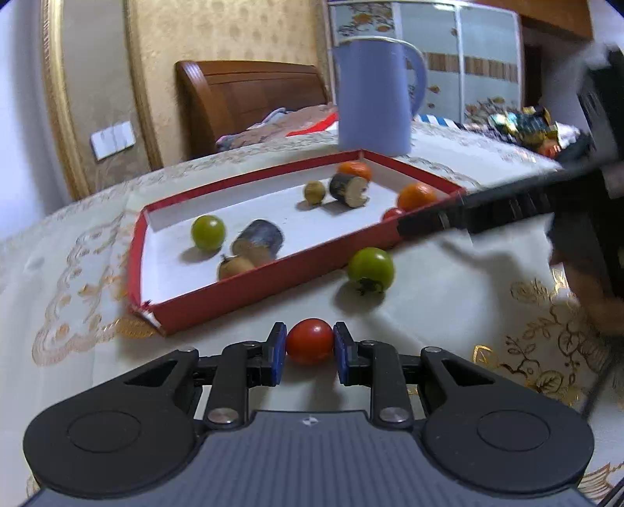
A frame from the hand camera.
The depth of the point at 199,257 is 267mm.
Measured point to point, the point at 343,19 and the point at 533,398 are 4136mm apart.
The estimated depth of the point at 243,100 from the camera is 1350mm.
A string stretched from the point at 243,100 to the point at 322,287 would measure 1464mm.
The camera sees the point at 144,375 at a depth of 74mm.
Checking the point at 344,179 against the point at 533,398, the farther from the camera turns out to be the point at 344,179.
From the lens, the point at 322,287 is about 217mm away.
